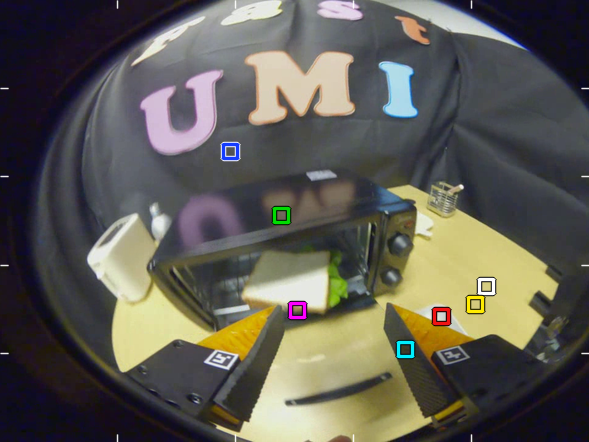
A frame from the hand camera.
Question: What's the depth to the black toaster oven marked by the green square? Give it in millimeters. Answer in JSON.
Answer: {"answer_mm": 226}

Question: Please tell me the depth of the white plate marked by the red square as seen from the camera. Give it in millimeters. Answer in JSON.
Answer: {"answer_mm": 207}

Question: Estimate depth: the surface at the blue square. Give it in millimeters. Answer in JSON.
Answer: {"answer_mm": 573}

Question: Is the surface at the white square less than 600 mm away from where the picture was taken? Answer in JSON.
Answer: {"answer": true}

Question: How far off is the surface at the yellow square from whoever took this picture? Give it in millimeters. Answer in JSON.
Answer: {"answer_mm": 221}

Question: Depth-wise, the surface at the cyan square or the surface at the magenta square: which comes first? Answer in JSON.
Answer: {"answer": "surface at the cyan square"}

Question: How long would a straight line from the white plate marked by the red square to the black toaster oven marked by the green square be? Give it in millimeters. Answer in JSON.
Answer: {"answer_mm": 286}

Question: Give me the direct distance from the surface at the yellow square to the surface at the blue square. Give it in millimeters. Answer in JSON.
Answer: {"answer_mm": 761}

